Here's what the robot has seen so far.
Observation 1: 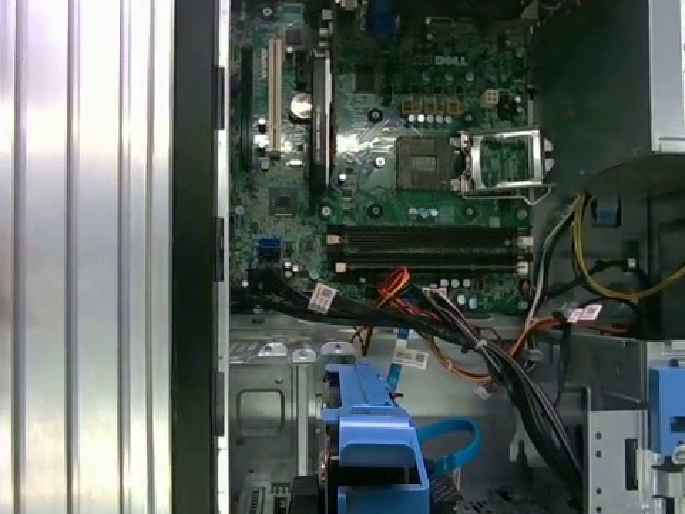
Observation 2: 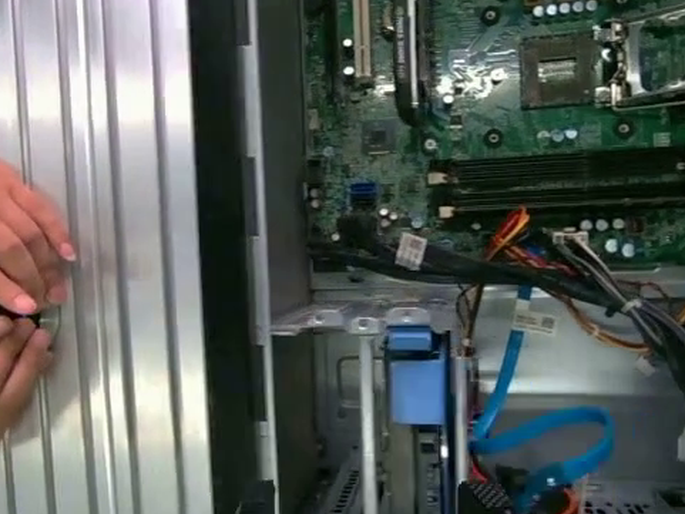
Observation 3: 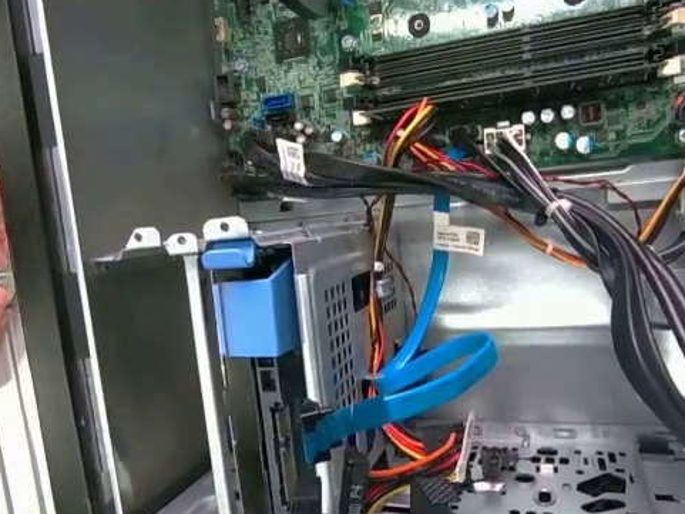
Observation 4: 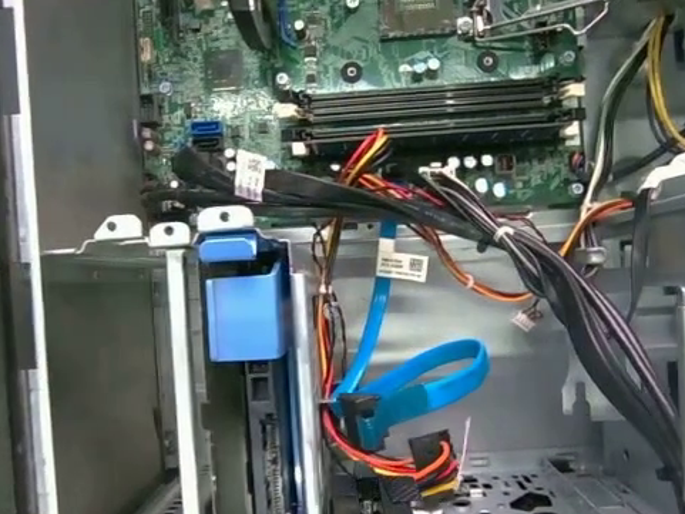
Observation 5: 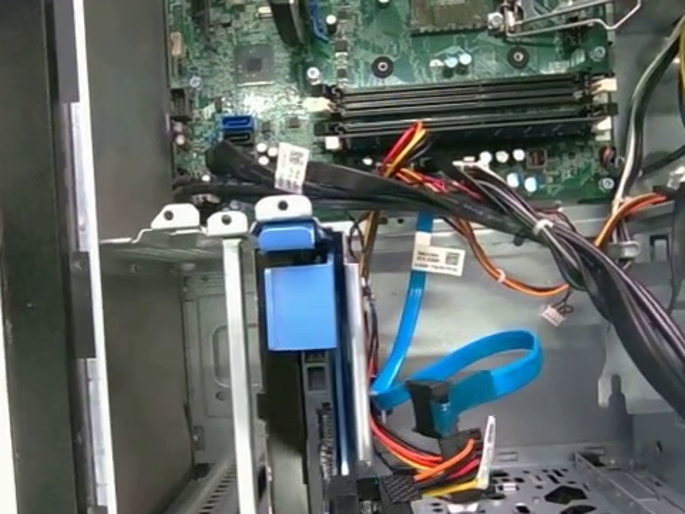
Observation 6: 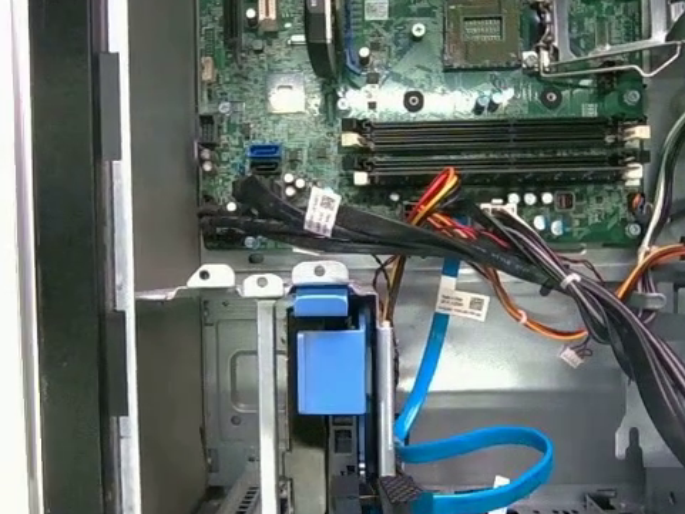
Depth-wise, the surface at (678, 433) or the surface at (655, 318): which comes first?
the surface at (678, 433)

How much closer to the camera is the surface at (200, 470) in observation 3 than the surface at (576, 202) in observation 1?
16.9 cm

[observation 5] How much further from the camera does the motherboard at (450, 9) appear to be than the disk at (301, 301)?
14.3 cm

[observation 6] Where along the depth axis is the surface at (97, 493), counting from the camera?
15.9 cm

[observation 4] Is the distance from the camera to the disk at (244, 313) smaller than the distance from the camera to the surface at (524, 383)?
yes

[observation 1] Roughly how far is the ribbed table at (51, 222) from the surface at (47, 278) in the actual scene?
4.3 cm

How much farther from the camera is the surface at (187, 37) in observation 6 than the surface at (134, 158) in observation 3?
4.7 cm

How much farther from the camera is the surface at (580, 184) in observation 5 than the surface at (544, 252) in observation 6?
6.2 cm

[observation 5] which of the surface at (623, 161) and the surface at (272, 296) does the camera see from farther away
the surface at (623, 161)

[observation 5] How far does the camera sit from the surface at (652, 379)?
20.3 cm

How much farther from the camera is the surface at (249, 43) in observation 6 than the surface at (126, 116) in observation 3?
7.1 cm

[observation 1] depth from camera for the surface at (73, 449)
42.3 cm

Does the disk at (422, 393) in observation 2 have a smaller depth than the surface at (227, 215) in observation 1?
yes

